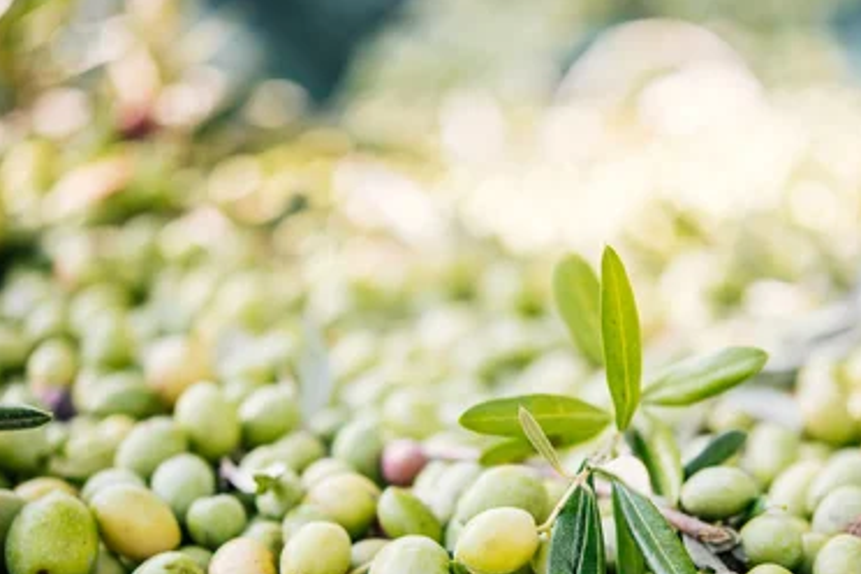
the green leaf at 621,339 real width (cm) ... 0.8
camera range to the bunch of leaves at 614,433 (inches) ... 12.5
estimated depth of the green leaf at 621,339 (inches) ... 11.8
